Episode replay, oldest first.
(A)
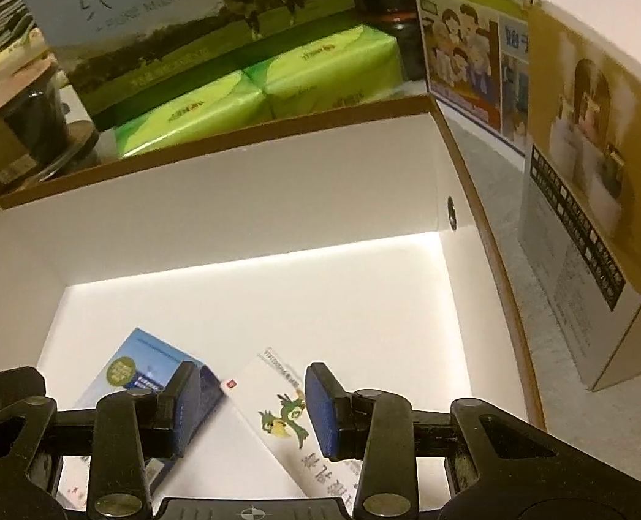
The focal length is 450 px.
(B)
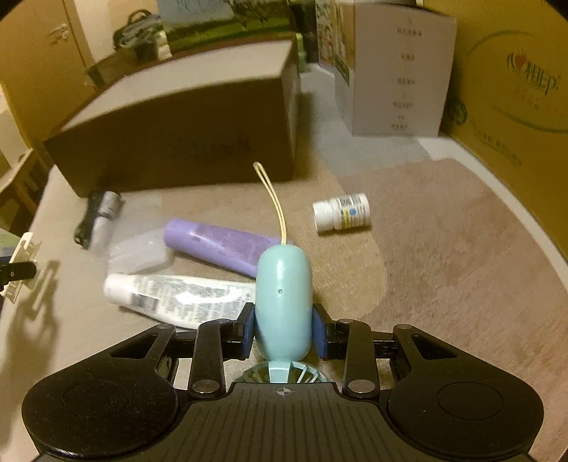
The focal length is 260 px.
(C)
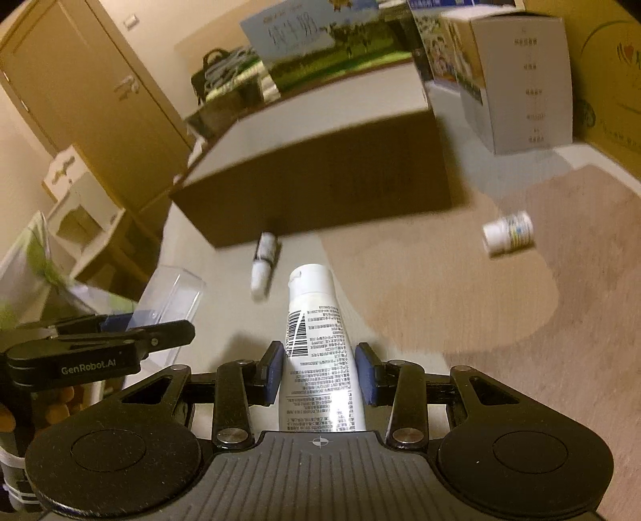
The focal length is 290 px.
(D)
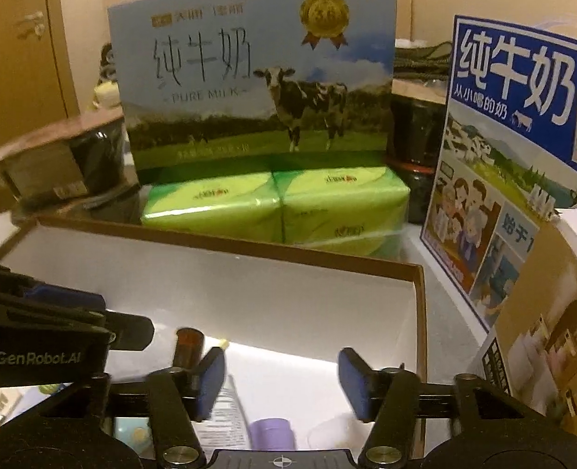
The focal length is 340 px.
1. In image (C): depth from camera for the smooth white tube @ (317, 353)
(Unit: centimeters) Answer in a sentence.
Looking through the camera, the smooth white tube @ (317, 353) is about 12.6 centimeters away.
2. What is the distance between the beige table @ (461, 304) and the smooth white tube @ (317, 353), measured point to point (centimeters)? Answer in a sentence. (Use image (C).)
The beige table @ (461, 304) and the smooth white tube @ (317, 353) are 15.5 centimeters apart.
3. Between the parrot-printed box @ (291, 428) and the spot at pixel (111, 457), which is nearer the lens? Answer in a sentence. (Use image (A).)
From the camera's viewpoint, the closer of the spot at pixel (111, 457) and the parrot-printed box @ (291, 428) is the spot at pixel (111, 457).
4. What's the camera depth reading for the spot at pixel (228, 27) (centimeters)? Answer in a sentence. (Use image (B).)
The distance between the lens and the spot at pixel (228, 27) is 41.7 centimeters.
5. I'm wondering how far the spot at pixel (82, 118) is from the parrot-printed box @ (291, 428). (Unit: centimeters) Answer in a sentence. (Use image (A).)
distance from the parrot-printed box @ (291, 428) to the spot at pixel (82, 118) is roughly 40.2 centimeters
